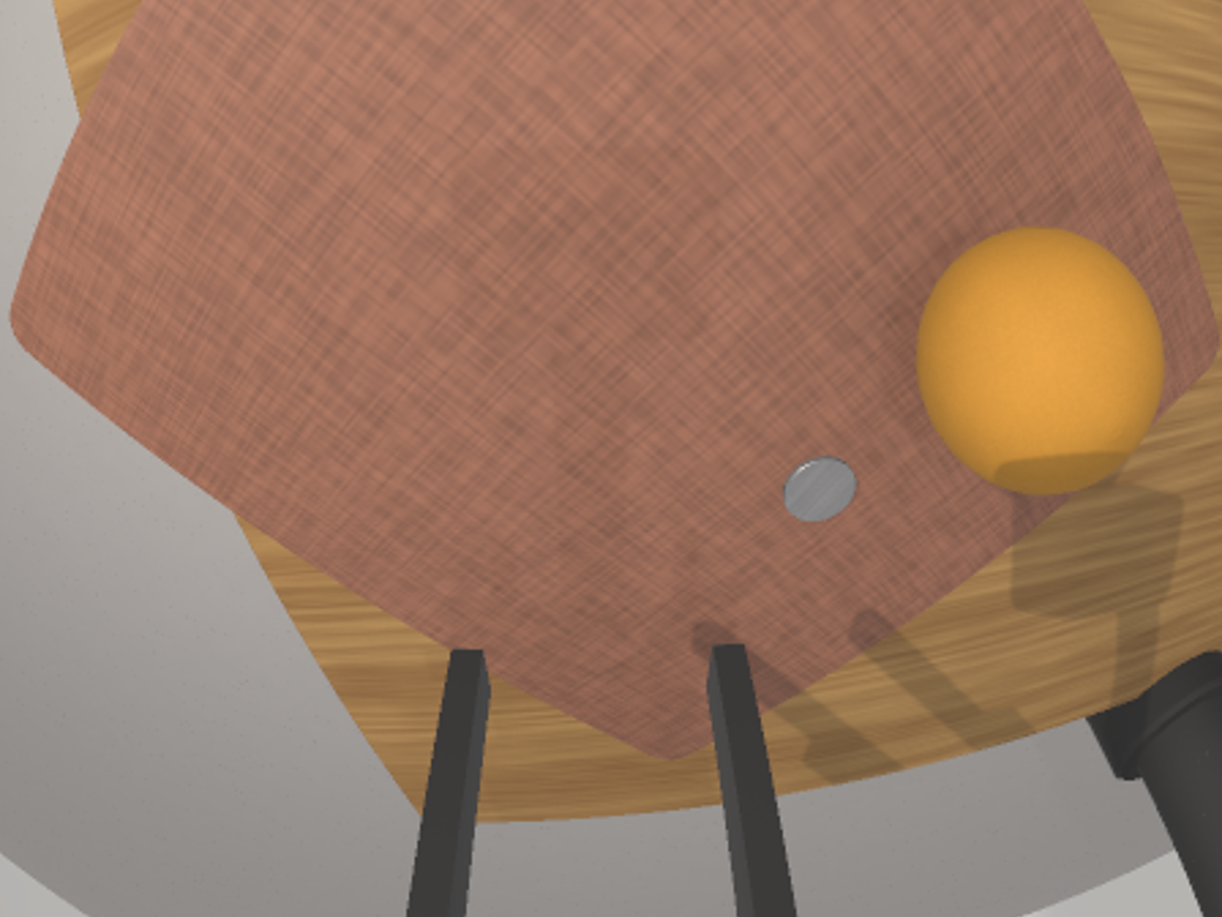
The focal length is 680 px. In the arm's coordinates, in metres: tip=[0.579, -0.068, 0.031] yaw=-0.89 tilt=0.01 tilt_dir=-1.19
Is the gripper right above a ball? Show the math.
Ball: at (1040, 361)
Going straight down, the gripper lands at: (592, 473)
Offset right in the image ≈ 0.079 m
Offset up in the image ≈ 0.054 m
Image right, in the arm's axes = (cos(yaw), sin(yaw)) = (cos(-0.89), sin(-0.89)) = (0.629, -0.777)
Image up, in the arm's axes = (-sin(yaw), cos(yaw)) = (0.777, 0.629)
Move = offset right × image right + offset up × image up = 0.079 × (0.629, -0.777) + 0.054 × (0.777, 0.629) = (0.092, -0.027) m
New position = tip + move = (0.579, -0.068) + (0.092, -0.027) = (0.671, -0.095) m
Length of the move = √(0.092² + (-0.027)²) = 0.096 m
Lined up (within 0.02 m)? 0.096 ≥ 0.02, so no
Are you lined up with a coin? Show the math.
Coin: at (819, 489)
Going straight down, the gripper lands at: (592, 473)
Offset right in the image ≈ 0.060 m
Offset up in the image ≈ -0.006 m
Image right, in the arm's axes = (cos(yaw), sin(yaw)) = (cos(-0.89), sin(-0.89)) = (0.629, -0.777)
Image up, in the arm's axes = (-sin(yaw), cos(yaw)) = (0.777, 0.629)
Move = offset right × image right + offset up × image up = 0.060 × (0.629, -0.777) + (-0.006) × (0.777, 0.629) = (0.033, -0.050) m
New position = tip + move = (0.579, -0.068) + (0.033, -0.050) = (0.612, -0.118) m
Length of the move = √(0.033² + (-0.050)²) = 0.060 m
Lined up (within 0.02 m)? 0.060 ≥ 0.02, so no
